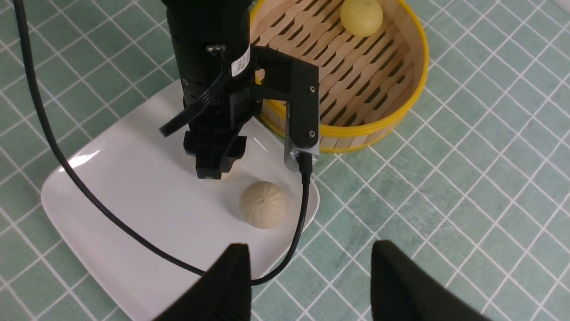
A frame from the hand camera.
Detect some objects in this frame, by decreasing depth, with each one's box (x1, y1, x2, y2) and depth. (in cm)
- bamboo steamer basket: [250, 0, 429, 153]; 51.5 cm
- white plate: [41, 82, 301, 320]; 47.2 cm

